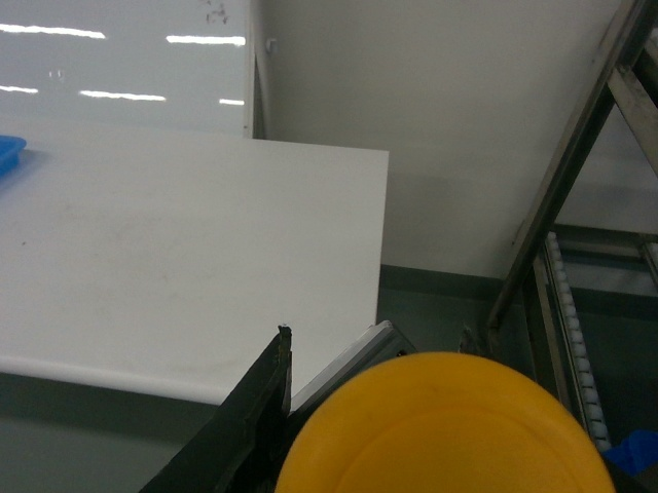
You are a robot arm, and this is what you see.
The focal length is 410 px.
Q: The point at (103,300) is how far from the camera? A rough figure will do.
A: 18 inches
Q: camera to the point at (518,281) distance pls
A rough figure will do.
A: 44 inches
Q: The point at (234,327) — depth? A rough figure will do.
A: 18 inches
